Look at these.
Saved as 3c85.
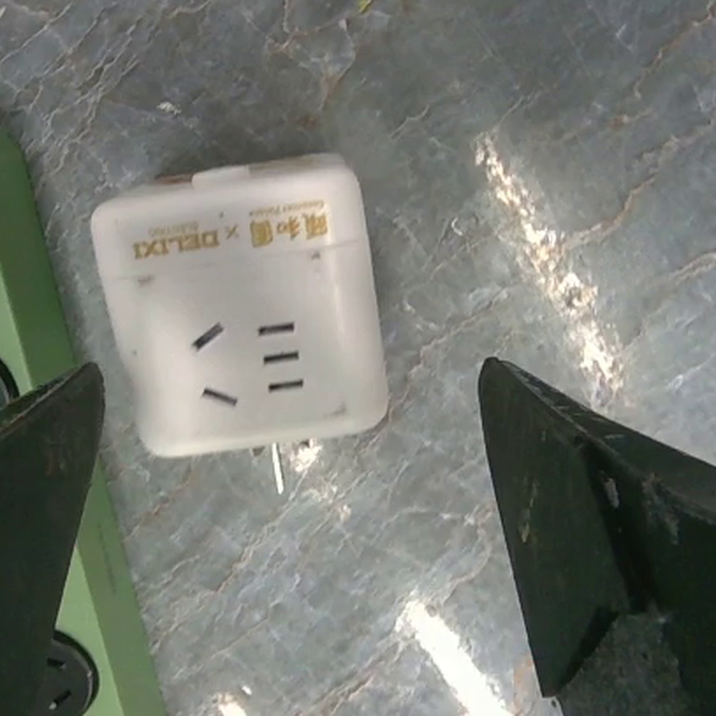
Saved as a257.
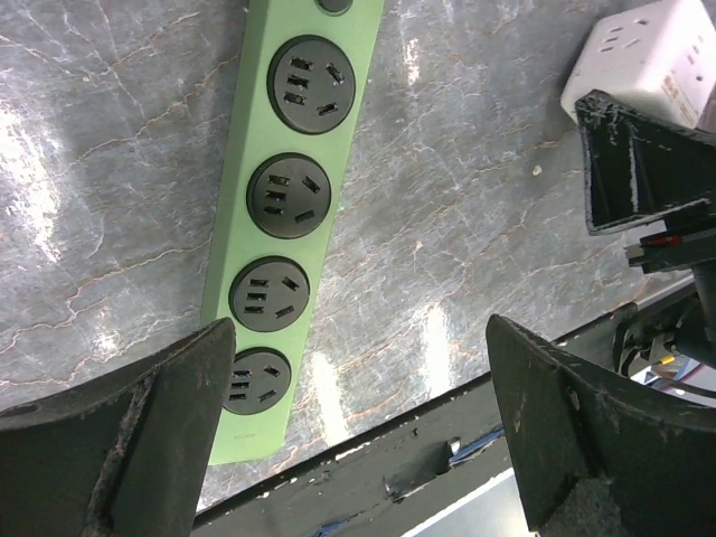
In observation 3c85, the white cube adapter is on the left.
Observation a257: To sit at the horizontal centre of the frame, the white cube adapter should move left.
